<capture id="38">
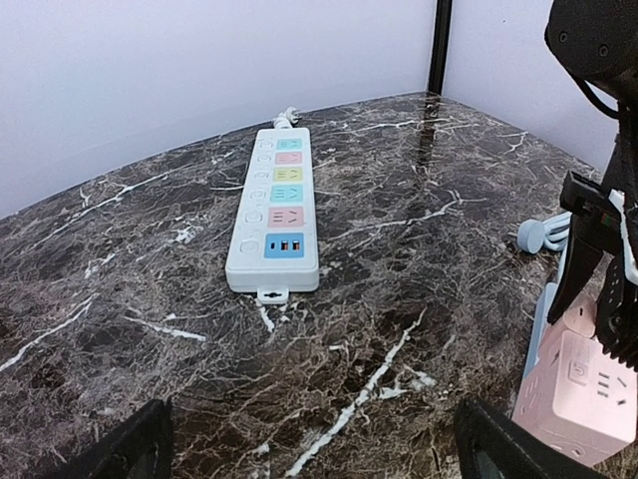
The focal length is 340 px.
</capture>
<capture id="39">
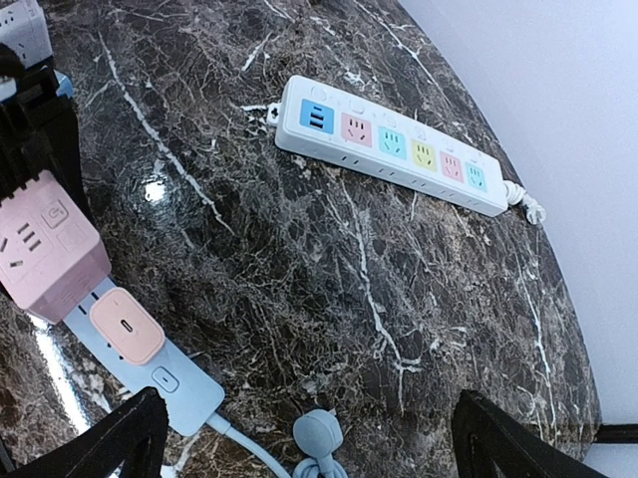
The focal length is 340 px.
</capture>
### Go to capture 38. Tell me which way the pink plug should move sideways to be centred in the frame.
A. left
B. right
A

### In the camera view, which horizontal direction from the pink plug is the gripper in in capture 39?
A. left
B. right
B

